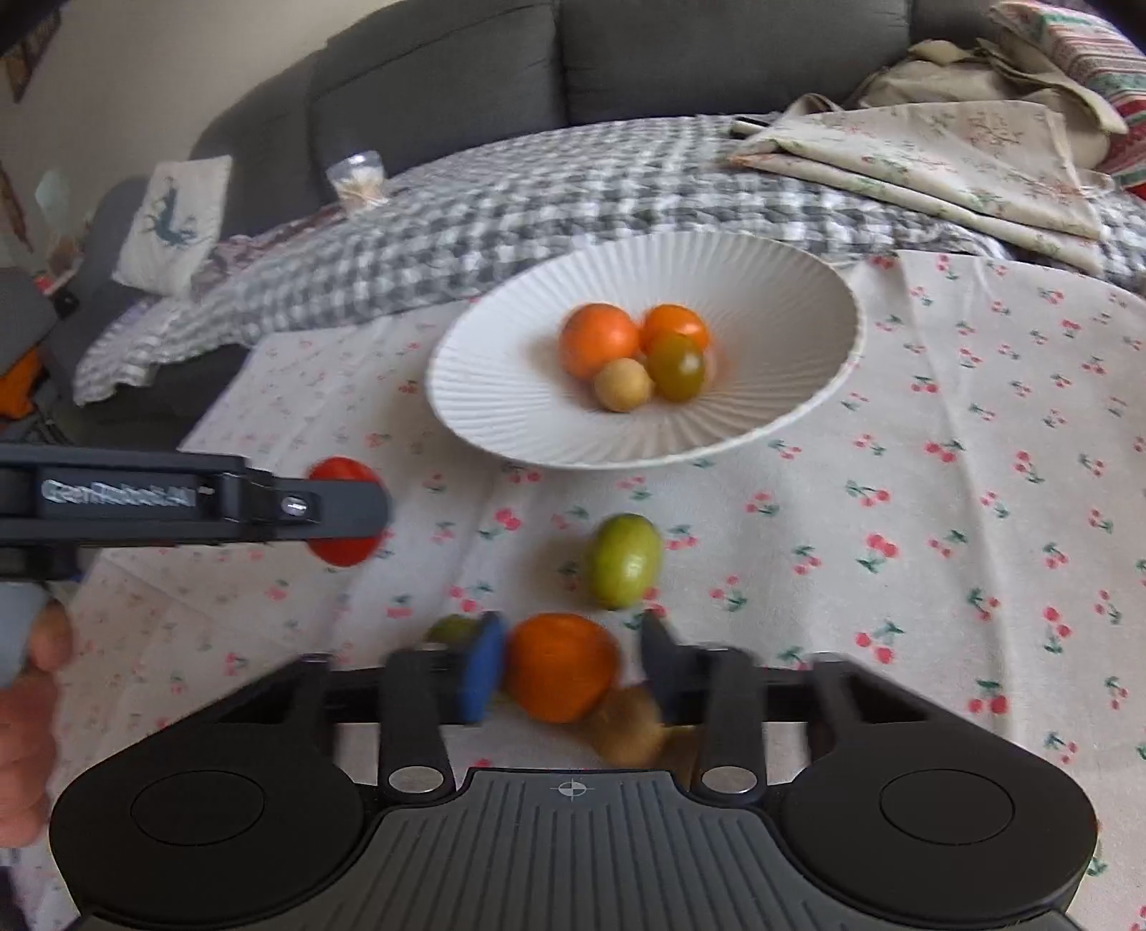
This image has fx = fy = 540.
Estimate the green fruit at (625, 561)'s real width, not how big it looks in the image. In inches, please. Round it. It's about 1 inch across.
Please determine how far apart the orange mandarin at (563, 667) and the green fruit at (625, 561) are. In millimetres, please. The distance is about 58 millimetres.
